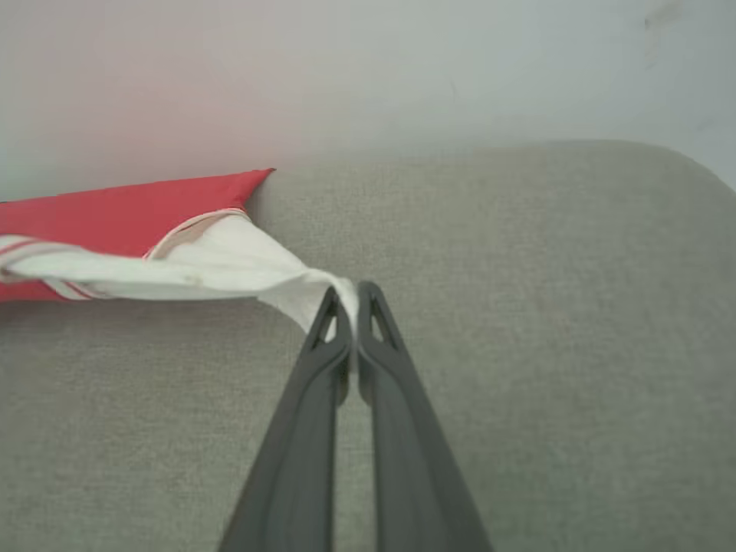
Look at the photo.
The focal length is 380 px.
Please tell me the depth of pixel <359, 133> as seen from the camera. Answer in a sentence.
The camera's distance to pixel <359, 133> comes out to 0.459 m.
Please tell me the depth of pixel <601, 349> as seen from the camera. Answer in a sentence.
The camera's distance to pixel <601, 349> comes out to 0.200 m.
Please tell me the depth of pixel <619, 517> as seen from the camera. Answer in a sentence.
The camera's distance to pixel <619, 517> comes out to 0.157 m.
